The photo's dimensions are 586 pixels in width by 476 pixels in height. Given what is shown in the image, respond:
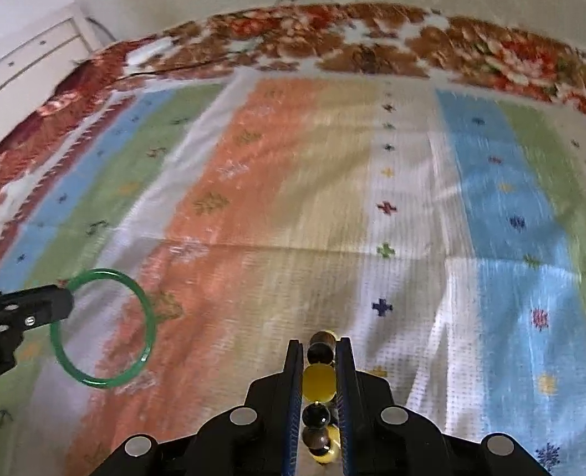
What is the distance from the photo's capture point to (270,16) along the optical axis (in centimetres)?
80.1

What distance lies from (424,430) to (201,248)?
0.971ft

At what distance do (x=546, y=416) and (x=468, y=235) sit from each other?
0.183 metres

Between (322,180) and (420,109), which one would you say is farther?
(420,109)

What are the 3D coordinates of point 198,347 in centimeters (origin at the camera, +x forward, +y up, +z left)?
(25.6, -8.6, 7.7)

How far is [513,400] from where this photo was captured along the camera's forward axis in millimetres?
189

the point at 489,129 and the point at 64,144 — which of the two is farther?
the point at 64,144

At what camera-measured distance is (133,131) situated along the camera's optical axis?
1.771ft

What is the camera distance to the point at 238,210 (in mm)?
361

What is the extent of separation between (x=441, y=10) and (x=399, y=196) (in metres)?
0.702

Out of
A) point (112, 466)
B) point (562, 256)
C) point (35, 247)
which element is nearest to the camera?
point (112, 466)

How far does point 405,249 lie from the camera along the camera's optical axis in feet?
0.964

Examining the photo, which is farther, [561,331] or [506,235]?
[506,235]

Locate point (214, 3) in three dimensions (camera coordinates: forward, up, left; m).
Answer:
(0.834, 0.714, 0.252)

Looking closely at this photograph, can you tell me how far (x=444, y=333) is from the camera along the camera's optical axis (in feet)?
0.767

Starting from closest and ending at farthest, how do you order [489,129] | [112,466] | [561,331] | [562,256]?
[112,466] < [561,331] < [562,256] < [489,129]

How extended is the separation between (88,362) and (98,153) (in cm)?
39.4

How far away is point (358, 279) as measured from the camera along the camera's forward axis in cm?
28.0

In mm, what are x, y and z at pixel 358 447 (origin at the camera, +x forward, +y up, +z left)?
(64, -46, -14)

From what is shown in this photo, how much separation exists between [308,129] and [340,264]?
0.783 feet

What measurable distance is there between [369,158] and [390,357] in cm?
24.6

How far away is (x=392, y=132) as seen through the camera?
432 millimetres

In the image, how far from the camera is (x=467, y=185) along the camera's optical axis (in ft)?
1.133
